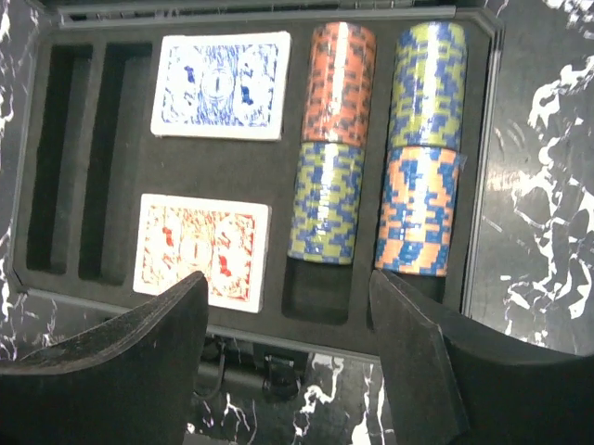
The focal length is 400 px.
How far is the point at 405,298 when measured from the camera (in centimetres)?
10.8

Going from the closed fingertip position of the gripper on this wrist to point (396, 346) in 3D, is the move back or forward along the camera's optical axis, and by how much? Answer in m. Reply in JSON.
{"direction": "back", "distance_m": 0.038}

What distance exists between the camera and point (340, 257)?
226 mm

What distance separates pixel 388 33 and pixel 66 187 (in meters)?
0.268

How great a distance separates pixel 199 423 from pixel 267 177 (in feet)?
0.680

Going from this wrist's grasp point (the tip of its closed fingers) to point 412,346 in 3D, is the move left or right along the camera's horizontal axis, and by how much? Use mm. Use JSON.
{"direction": "right", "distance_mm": 31}

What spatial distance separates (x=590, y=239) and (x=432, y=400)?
229 millimetres

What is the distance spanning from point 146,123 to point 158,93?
23 millimetres

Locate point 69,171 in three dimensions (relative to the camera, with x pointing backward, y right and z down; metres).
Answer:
(-0.322, -0.184, -0.042)

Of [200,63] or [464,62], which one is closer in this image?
[464,62]

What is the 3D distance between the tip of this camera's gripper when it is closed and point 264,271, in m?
0.099

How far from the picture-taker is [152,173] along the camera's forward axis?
27.3 centimetres

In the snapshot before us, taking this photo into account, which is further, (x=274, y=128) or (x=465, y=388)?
(x=274, y=128)

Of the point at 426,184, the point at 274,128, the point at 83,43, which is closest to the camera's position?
the point at 426,184

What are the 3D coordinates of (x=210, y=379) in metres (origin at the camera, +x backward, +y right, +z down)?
(-0.292, -0.063, 0.115)

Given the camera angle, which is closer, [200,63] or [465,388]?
[465,388]

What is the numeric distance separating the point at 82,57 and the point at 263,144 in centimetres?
18.4

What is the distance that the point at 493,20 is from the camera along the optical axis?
0.756ft

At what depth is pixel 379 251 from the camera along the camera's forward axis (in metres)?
0.226

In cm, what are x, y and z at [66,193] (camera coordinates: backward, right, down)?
(-32.2, -18.6, -2.4)

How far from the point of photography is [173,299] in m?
0.109

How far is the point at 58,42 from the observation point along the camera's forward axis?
0.996 ft

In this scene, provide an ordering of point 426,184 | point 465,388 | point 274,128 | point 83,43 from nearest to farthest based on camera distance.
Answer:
1. point 465,388
2. point 426,184
3. point 274,128
4. point 83,43

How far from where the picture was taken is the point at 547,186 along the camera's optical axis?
0.845ft

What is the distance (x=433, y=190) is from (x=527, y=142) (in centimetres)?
9.8

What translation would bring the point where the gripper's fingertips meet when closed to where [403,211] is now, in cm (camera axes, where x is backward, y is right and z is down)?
(-6.7, 6.0, -2.6)

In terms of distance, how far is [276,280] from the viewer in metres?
0.247
